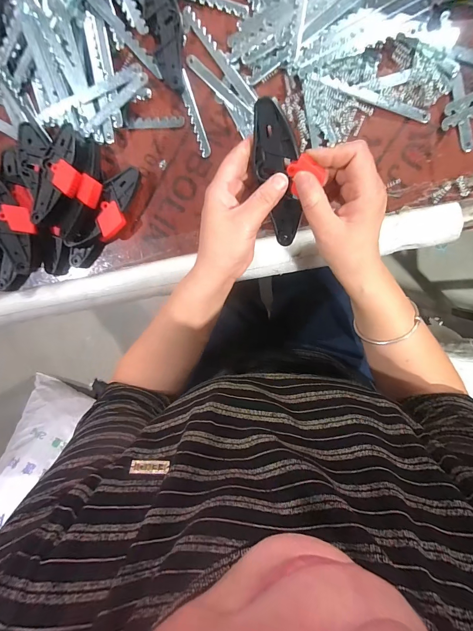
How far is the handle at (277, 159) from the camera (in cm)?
28.6
